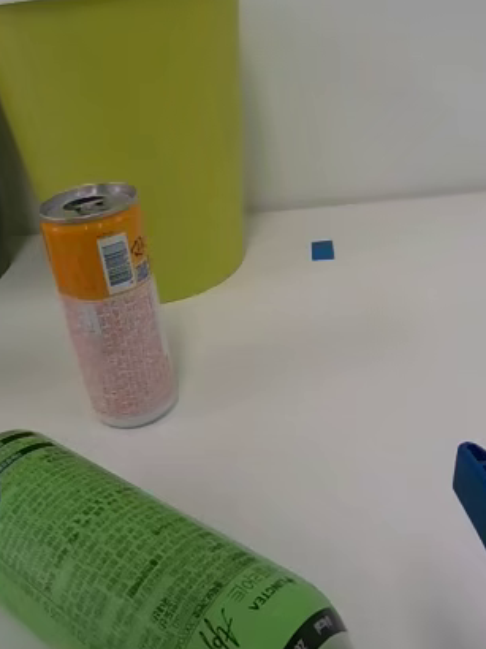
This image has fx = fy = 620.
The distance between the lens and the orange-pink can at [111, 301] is 31.7 cm.
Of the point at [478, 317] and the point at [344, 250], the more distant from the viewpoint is the point at [344, 250].
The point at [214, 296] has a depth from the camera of 48.9 cm.
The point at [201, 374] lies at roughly 40.2 cm from the camera.
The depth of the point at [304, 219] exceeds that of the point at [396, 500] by 30.1 cm.
